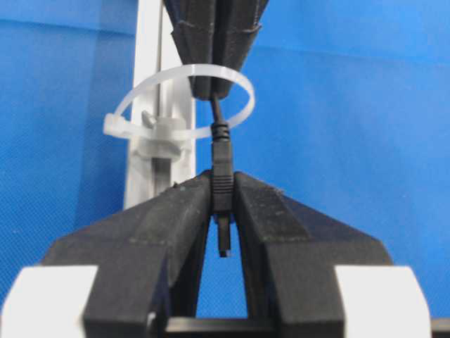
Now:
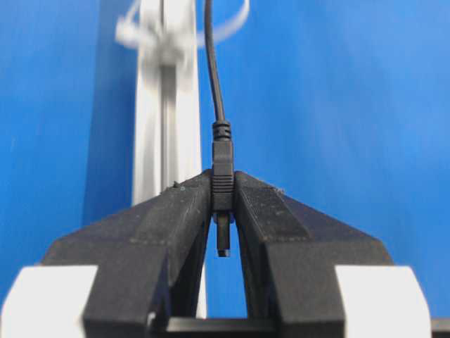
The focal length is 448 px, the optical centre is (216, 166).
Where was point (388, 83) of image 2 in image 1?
[406, 168]
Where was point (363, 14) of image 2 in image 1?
[377, 87]
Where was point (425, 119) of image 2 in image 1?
[447, 211]
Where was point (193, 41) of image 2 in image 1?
[191, 138]
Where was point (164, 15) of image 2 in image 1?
[160, 98]
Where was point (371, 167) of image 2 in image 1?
hidden
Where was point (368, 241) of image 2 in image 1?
on the gripper
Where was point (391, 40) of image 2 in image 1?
[408, 117]
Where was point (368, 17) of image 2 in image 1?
[383, 90]
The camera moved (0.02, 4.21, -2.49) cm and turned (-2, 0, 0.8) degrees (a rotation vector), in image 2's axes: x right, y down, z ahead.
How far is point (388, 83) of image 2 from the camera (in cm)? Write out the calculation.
Same point in image 1: (406, 168)
Lens distortion: small
With the camera's turn undone = (406, 168) rotated by (2, 0, -0.8) degrees = (406, 150)
Shift in y = 150 - 83 = 67 px
Pixels from centre = 150 - 166 = -16 px
Depth = (focal length * move down - pixels from centre * move ahead) / shift = (448 * 4.21 - (-16) * (-2.49)) / 67 = (1886.08 - 39.84) / 67 = 1846.24 / 67 = 27.6 cm
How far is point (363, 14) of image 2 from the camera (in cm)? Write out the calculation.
Same point in image 1: (377, 87)
Lens distortion: small
With the camera's turn undone = (377, 87) rotated by (2, 0, -0.8) degrees = (377, 69)
Shift in y = 69 - 14 = 55 px
Pixels from centre = 69 - 166 = -97 px
Depth = (focal length * move down - pixels from centre * move ahead) / shift = (448 * 4.21 - (-97) * (-2.49)) / 55 = (1886.08 - 241.53) / 55 = 1644.55 / 55 = 29.9 cm
